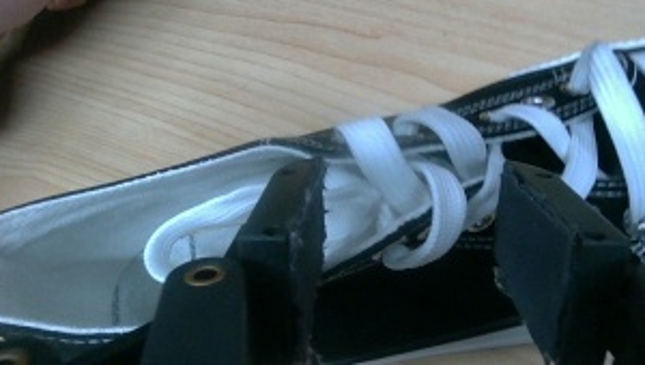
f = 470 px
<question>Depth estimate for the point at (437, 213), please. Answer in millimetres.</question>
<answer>approximately 114mm</answer>
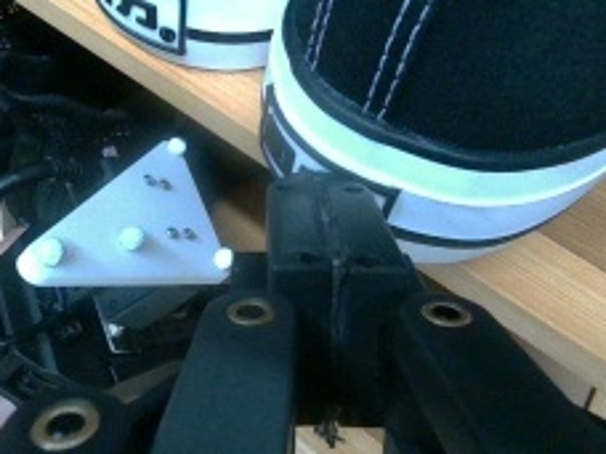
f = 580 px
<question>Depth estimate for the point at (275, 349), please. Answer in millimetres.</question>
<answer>approximately 68mm</answer>
